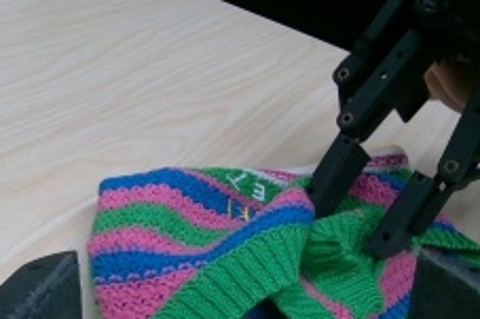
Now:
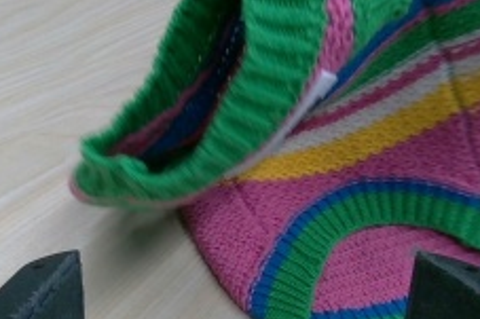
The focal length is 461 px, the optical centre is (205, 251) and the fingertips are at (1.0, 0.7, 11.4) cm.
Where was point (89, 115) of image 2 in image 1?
[134, 145]
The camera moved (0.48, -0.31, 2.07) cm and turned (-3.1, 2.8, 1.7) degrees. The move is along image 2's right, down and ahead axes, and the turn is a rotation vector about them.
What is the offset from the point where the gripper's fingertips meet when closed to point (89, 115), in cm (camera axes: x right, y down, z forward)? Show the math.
Same point in image 1: (134, 145)
Lens distortion: small
Corrected for the turn = (134, 145) rotated by (3.1, -2.8, -1.7) degrees = (106, 120)
Parallax in x = 106 − 89 = 17 px
Pixels from centre = 106 − 205 = -99 px
Depth = (focal length × move right − pixels from centre × move ahead) ÷ parallax = (461 × 0.48 − (-99) × 2.07) ÷ 17 = (221.28 − (-204.93)) ÷ 17 = 426.21 ÷ 17 = 25.1 cm
Right of the camera = (x − centre x) × depth ÷ focal length = (89 − 205) × 25.1 ÷ 461 = -6.3 cm
Down from the camera = (y − centre y) × depth ÷ focal length = (115 − 251) × 25.1 ÷ 461 = -7.4 cm
Offset = (right, down, depth) − fingertips = (-6.3, -7.4, 25.1) − (1.0, 0.7, 11.4) = (-7.3, -8.1, 13.7) cm
Between the fingers? no
